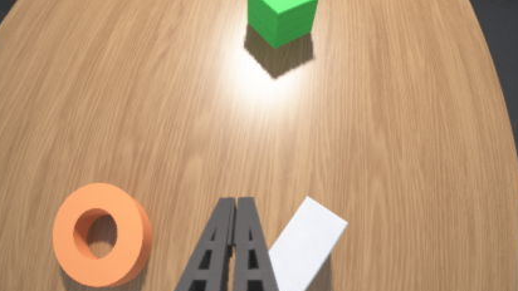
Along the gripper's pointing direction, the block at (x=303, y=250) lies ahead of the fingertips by 2.3 cm.
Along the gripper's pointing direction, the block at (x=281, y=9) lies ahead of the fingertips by 15.4 cm.
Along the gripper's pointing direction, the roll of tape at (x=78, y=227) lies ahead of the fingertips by 4.7 cm.
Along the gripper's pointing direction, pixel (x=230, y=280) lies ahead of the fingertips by 3.6 cm.
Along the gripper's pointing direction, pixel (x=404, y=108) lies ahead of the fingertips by 13.6 cm.
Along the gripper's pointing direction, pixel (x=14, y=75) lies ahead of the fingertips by 16.2 cm.
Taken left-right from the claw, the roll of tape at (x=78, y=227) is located 10.9 cm left.
